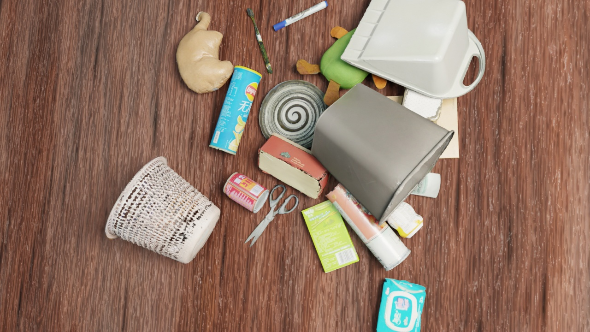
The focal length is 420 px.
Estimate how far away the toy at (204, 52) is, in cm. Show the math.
Edge pixels: (196, 16), (221, 87)
Physical size across the line of sight ≈ 19.4 cm
Size in pixels = √((221 - 196)² + (87 - 16)²) = 75 px
Distance = focal length · physical size / size in pixels = 420 · 19.4 / 75 = 108.6 cm
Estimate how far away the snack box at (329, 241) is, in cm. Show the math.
Edge pixels: (318, 204), (342, 267)
Physical size across the line of sight ≈ 15.9 cm
Size in pixels = √((342 - 318)² + (267 - 204)²) = 67 px
Distance = focal length · physical size / size in pixels = 420 · 15.9 / 67 = 99.7 cm
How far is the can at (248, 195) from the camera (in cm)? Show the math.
Edge pixels: (226, 180), (264, 203)
Physical size across the line of sight ≈ 10.8 cm
Size in pixels = √((264 - 226)² + (203 - 180)²) = 44 px
Distance = focal length · physical size / size in pixels = 420 · 10.8 / 44 = 103.1 cm
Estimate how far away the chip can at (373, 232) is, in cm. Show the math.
Edge pixels: (335, 186), (400, 263)
Physical size across the line of sight ≈ 22.5 cm
Size in pixels = √((400 - 335)² + (263 - 186)²) = 101 px
Distance = focal length · physical size / size in pixels = 420 · 22.5 / 101 = 93.6 cm
